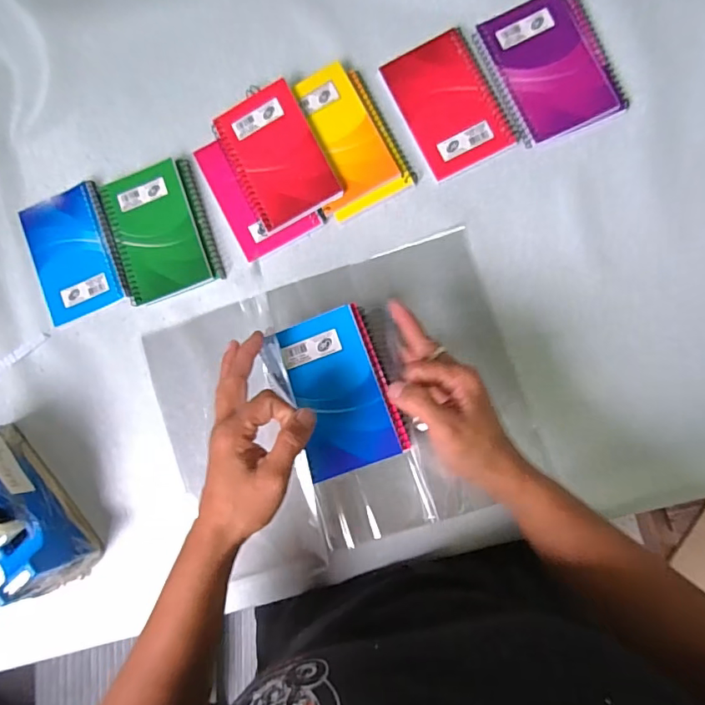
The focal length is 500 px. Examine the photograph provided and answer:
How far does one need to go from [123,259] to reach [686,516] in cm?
110.1

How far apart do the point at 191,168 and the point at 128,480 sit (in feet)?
1.045

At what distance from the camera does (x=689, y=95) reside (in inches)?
19.78

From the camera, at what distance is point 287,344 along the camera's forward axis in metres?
0.424

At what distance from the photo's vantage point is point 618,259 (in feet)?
1.580

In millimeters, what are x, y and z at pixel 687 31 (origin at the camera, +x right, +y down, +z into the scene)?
(302, -289, 513)

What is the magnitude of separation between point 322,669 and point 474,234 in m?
0.387

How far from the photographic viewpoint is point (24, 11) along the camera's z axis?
54.1 cm

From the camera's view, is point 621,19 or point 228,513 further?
point 621,19

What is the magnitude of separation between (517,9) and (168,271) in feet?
1.349

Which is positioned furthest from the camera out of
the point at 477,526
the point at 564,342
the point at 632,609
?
the point at 564,342

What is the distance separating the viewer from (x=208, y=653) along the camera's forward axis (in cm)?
33.1

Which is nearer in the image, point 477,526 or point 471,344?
point 477,526

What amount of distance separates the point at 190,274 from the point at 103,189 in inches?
5.05

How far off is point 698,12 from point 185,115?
48.9 centimetres

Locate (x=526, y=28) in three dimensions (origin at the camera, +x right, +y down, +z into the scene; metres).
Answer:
(0.159, -0.297, 0.512)

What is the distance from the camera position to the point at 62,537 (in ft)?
1.399

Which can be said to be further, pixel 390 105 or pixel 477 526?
pixel 390 105

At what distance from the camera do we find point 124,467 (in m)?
0.473

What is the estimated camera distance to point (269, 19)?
53.7 cm

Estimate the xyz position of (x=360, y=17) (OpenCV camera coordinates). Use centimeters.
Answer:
(0.4, -32.7, 53.1)

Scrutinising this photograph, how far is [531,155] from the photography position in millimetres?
502

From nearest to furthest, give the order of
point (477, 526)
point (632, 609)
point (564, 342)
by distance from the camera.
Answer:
point (632, 609), point (477, 526), point (564, 342)
